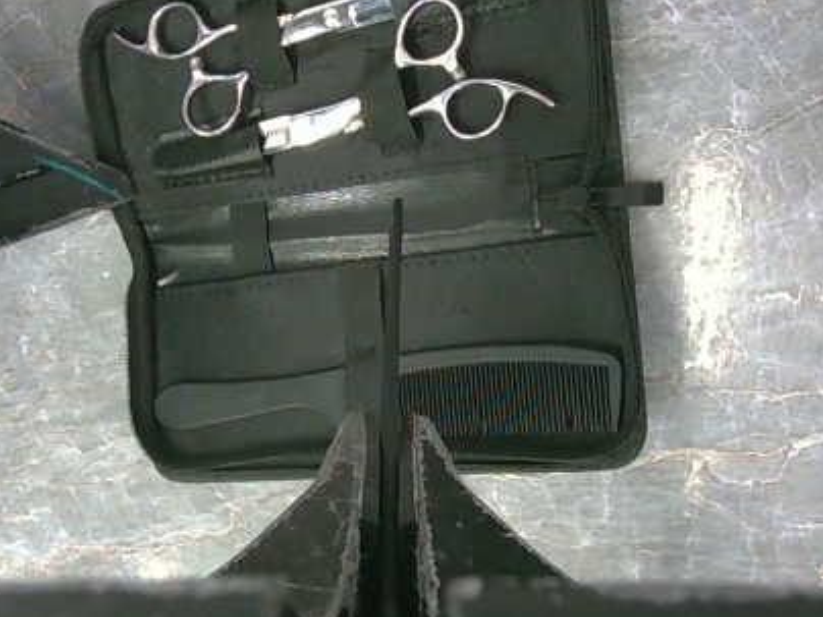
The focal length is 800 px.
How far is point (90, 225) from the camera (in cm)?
37.9
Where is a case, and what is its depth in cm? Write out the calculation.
Location: (255, 245)
Edges: (130, 248), (621, 174)
Span in pixels = sqrt((621 - 130)^2 + (248 - 174)^2) = 497 px
Physical span ≈ 21.9 cm
Depth = focal length * physical span / span in pixels = 800 * 21.9 / 497 = 35.3 cm
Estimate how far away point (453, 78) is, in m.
0.312
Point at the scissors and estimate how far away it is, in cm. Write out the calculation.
Location: (155, 47)
Edges: (157, 9), (241, 114)
Span in pixels = sqrt((241 - 157)^2 + (114 - 9)^2) = 134 px
Physical span ≈ 5.7 cm
Depth = focal length * physical span / span in pixels = 800 * 5.7 / 134 = 34.0 cm
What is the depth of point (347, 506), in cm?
9.8
